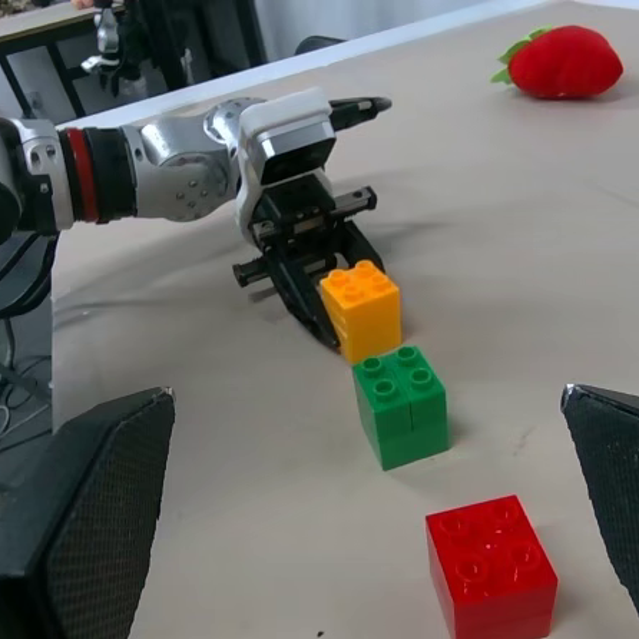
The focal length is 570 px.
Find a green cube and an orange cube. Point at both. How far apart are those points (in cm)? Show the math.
Green cube: pixel (400, 393), depth ≈ 22.5 cm
Orange cube: pixel (358, 294), depth ≈ 27.3 cm
Gap in the image plane ≈ 4.5 cm
Depth gap = 27.3 - 22.5 = 4.8 cm
Straight-line distance = sqrt(gap in the image plane^2 + depth gap^2) = sqrt(4.5^2 + 4.8^2) = 6.6 cm
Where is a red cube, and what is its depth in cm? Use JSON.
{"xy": [496, 580], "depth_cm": 16.1}
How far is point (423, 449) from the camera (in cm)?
23.7
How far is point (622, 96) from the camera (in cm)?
51.2
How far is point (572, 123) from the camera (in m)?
0.48
